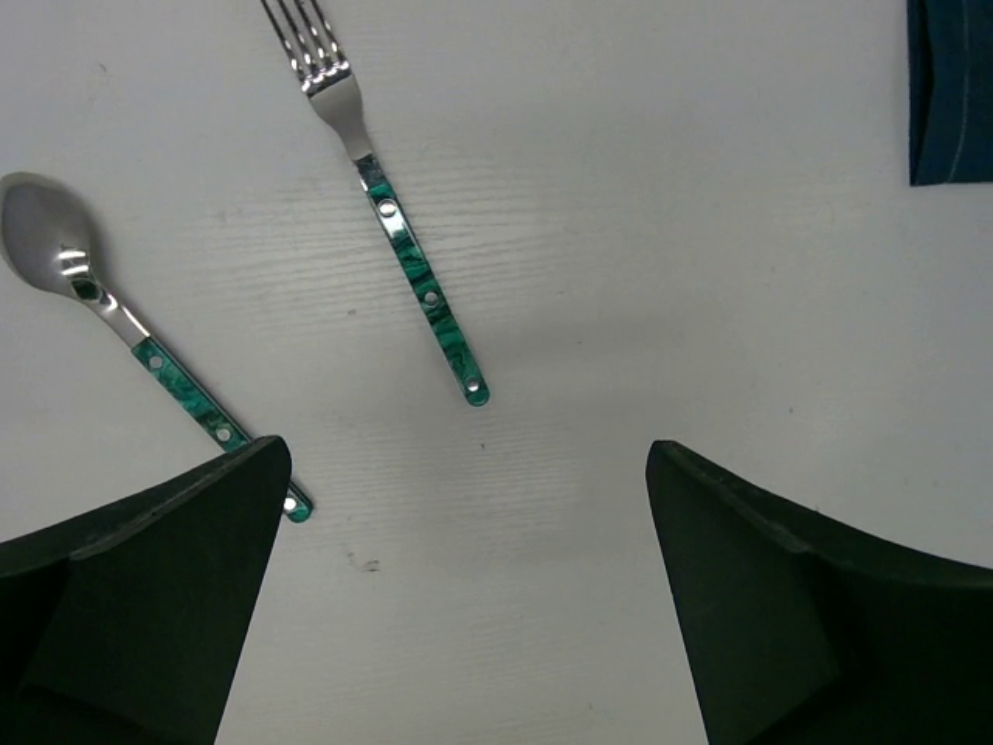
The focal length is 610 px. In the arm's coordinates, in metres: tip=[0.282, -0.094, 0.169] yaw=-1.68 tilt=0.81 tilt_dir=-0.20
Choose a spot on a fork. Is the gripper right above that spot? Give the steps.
Fork: at (411, 264)
Spot straight below the gripper: (452, 391)
Offset right in the image ≈ -0.019 m
Offset up in the image ≈ 0.060 m
Image right, in the arm's axes = (cos(yaw), sin(yaw)) = (cos(-1.68), sin(-1.68)) = (-0.109, -0.994)
Image up, in the arm's axes = (-sin(yaw), cos(yaw)) = (0.994, -0.109)
Move = offset right · image right + offset up · image up = -0.019 · (-0.109, -0.994) + 0.060 · (0.994, -0.109) = (0.062, 0.012) m
New position = tip + move = (0.282, -0.094) + (0.062, 0.012) = (0.344, -0.082) m
Distance to move = √(0.062² + 0.012²) = 0.063 m
Lined up (within 0.02 m)? 0.063 ≥ 0.02, so no
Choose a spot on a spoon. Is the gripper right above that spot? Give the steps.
Spoon: at (55, 249)
Spot straight below the gripper: (452, 391)
Offset right in the image ≈ -0.182 m
Offset up in the image ≈ 0.068 m
Image right, in the arm's axes = (cos(yaw), sin(yaw)) = (cos(-1.68), sin(-1.68)) = (-0.109, -0.994)
Image up, in the arm's axes = (-sin(yaw), cos(yaw)) = (0.994, -0.109)
Move = offset right · image right + offset up · image up = -0.182 · (-0.109, -0.994) + 0.068 · (0.994, -0.109) = (0.087, 0.173) m
New position = tip + move = (0.282, -0.094) + (0.087, 0.173) = (0.369, 0.079) m
Distance to move = √(0.087² + 0.173²) = 0.194 m
Lined up (within 0.02 m)? 0.194 ≥ 0.02, so no
